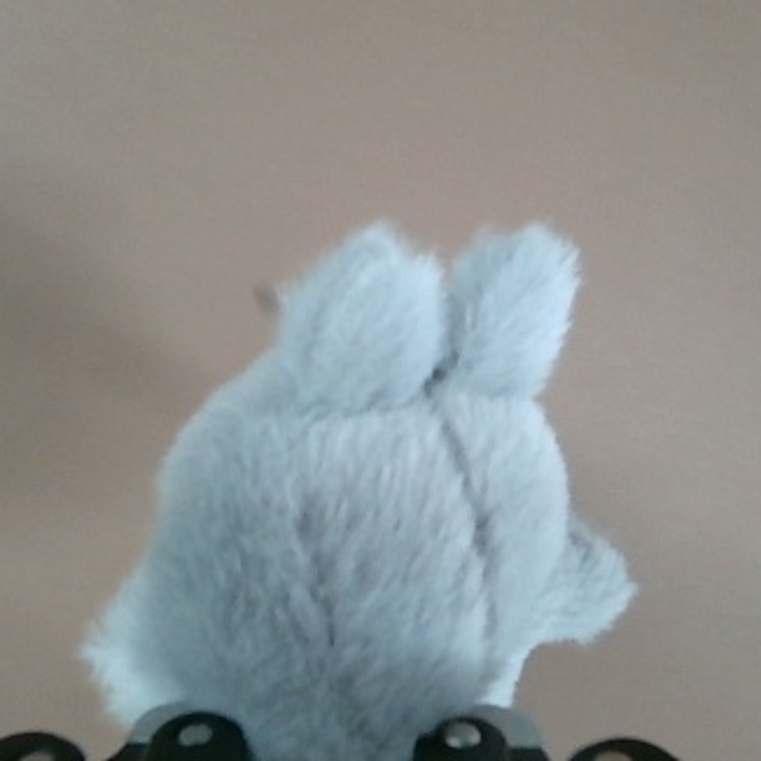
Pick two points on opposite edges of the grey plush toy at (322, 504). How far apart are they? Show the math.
Physical span ~ 6.0 cm
Edge pixels: (203, 407), (522, 666)
Apparent span = sqrt((522 - 203)**2 + (666 - 407)**2) = 411 px
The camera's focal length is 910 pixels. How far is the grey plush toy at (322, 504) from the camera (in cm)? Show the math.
Depth = focal length * physical span / apparent span = 910 * 6.0 / 411 = 13.3 cm
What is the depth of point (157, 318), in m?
0.31
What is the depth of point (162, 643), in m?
0.13
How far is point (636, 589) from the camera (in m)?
0.38
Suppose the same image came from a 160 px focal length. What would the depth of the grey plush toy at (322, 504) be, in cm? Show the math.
Depth = focal length * physical span / apparent span = 160 * 6.0 / 411 = 2.3 cm
